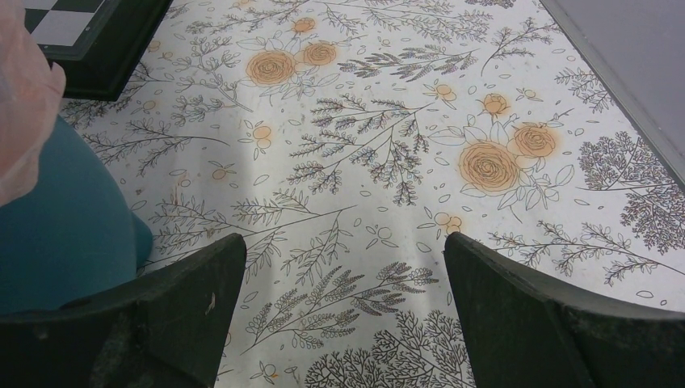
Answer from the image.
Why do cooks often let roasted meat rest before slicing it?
Resting helps the meat keep more of its juices when it is cut.
Pixel x=131, y=73 and pixel x=346, y=32: distance in inches?
7.1 inches.
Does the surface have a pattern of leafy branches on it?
Yes, leafy branches are drawn all over it.
Find the distance between pixel x=310, y=55 and the bin near x=57, y=230. (in inches)
8.5 inches.
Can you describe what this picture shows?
Two dark gripper fingers reach over a white surface with a floral pattern, with a blue container holding something pale pink at the left and part of a dark-edged checkered item at the top left.
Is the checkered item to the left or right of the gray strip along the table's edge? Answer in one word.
Left
